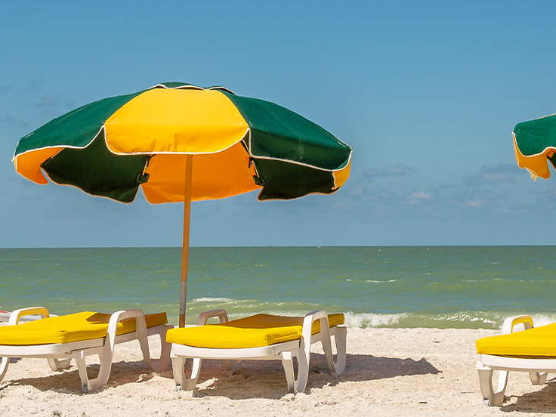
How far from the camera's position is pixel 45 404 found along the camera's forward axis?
523 cm

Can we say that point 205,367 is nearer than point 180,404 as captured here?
No

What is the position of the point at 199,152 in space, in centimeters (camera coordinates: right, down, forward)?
(-48, -34, 527)

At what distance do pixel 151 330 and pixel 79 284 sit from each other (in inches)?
935

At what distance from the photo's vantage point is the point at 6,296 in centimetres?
2499

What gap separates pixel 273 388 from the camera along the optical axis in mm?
5779

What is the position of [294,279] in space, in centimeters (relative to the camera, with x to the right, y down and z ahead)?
(61, 263, 3216)

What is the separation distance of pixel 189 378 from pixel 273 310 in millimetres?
13284

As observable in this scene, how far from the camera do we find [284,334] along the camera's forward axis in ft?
17.8

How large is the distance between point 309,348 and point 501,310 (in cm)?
1390

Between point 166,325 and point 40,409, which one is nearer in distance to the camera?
point 40,409

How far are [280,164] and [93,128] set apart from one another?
2.05 metres

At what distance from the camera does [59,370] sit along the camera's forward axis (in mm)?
6670

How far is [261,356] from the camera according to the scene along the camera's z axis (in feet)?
17.1

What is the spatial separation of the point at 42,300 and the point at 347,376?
17.6 metres

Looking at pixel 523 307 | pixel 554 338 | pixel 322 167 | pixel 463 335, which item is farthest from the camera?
pixel 523 307

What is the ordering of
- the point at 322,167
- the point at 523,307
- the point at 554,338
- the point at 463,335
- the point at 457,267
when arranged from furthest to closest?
the point at 457,267
the point at 523,307
the point at 463,335
the point at 322,167
the point at 554,338

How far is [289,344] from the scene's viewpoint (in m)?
5.40

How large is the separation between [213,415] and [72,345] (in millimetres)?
1158

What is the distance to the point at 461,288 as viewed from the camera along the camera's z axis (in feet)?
80.3

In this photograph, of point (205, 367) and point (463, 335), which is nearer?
point (205, 367)

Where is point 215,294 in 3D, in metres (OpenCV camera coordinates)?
(-1.79, 2.48, 25.05)

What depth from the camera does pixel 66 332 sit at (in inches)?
216
